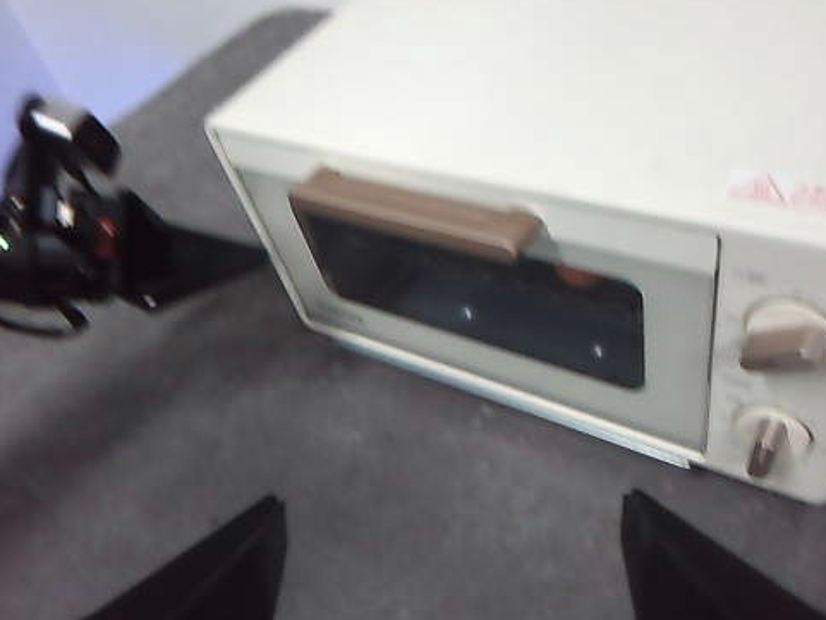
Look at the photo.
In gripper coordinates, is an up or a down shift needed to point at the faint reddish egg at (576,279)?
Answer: For pointing at the faint reddish egg at (576,279), the required vertical shift in the gripper frame is down.
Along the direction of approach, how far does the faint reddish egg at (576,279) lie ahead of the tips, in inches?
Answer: The faint reddish egg at (576,279) is 10.4 in ahead.
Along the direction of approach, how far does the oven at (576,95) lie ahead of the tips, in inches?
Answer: The oven at (576,95) is 11.7 in ahead.
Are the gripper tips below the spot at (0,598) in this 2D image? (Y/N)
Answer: N.
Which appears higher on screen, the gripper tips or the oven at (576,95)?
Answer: In the camera image, the oven at (576,95) appears higher than the gripper tips.
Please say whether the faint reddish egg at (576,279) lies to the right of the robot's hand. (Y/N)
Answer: Y.
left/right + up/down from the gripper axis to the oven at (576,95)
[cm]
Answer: The in-plane displacement from the gripper axis to the oven at (576,95) amounts to 6.2 cm right and 4.3 cm up.
